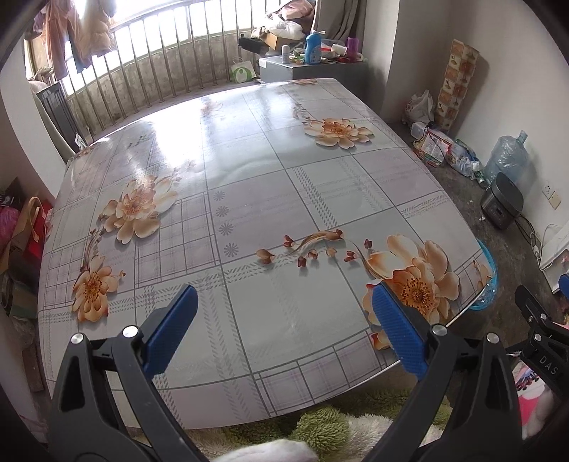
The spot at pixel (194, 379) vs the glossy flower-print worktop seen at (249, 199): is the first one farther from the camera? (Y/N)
N

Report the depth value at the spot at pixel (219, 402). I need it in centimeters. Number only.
12.0

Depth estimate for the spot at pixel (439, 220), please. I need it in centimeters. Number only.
21.8

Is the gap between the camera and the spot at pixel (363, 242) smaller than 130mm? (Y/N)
N

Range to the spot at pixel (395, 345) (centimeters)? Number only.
7.6

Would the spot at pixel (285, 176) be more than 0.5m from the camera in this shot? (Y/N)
N

